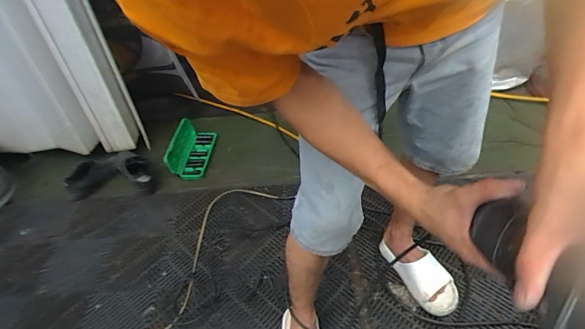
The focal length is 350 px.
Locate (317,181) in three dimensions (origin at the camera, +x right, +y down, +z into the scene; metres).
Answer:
(0.042, 0.029, 0.586)

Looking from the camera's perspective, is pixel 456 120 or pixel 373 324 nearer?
pixel 456 120

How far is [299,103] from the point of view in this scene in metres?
0.458

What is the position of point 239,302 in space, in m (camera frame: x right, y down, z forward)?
(-0.156, 0.405, 1.027)

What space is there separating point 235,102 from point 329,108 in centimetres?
12.4

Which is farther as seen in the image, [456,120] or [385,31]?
[456,120]

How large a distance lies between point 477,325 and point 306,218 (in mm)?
648

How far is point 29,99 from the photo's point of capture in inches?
52.38

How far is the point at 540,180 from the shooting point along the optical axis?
240mm

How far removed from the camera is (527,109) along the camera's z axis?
1.565 metres

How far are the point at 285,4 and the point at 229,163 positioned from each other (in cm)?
134.3

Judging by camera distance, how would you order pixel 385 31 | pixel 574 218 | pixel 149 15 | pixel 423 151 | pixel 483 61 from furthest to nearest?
pixel 423 151 > pixel 483 61 > pixel 385 31 > pixel 149 15 > pixel 574 218

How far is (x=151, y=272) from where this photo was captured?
3.670 ft

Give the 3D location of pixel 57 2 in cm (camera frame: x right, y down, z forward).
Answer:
(-71.8, -49.6, 107.3)

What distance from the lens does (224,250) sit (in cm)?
116.5

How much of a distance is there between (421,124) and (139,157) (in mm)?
1192

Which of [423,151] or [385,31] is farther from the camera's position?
[423,151]

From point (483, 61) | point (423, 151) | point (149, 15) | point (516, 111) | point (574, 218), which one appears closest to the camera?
point (574, 218)

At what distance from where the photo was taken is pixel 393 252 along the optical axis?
3.509 feet

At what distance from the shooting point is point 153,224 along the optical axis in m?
1.331

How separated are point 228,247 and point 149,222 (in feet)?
1.277

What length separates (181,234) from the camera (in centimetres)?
122.2

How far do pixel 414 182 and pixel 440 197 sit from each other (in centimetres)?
3.8
